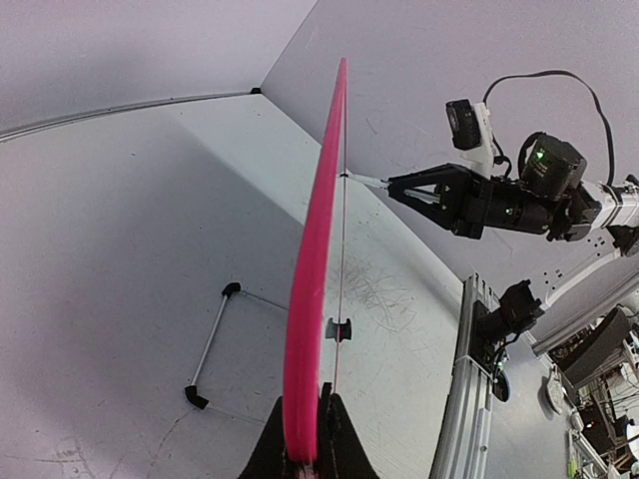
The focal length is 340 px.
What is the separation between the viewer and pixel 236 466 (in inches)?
10.17

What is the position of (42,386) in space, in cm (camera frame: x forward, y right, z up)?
(20.3, -22.6, -12.9)

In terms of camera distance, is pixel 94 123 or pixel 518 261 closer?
pixel 94 123

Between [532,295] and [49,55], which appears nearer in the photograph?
[49,55]

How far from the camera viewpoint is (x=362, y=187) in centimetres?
79.4

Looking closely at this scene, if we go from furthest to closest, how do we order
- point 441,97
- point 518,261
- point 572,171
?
1. point 518,261
2. point 441,97
3. point 572,171

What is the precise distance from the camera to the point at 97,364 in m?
0.25

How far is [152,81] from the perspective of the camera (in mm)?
531

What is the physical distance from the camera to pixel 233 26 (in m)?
0.58

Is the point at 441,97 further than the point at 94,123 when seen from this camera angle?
Yes

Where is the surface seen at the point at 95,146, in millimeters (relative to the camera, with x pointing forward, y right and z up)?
(404, -305, 124)

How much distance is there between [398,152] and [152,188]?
0.56 meters

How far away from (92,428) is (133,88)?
0.53m

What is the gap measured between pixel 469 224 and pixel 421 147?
45.8 centimetres

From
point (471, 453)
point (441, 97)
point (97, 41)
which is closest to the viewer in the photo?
point (97, 41)

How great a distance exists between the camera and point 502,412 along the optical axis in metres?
0.52

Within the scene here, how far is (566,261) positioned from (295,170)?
562mm

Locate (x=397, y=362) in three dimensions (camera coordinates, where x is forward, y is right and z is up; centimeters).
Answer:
(46.9, 12.9, -19.2)

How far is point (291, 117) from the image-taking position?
2.802 ft

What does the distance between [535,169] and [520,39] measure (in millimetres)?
474

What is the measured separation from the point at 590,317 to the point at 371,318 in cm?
67.4

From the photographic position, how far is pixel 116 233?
0.35 meters

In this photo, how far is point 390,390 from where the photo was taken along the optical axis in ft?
1.39
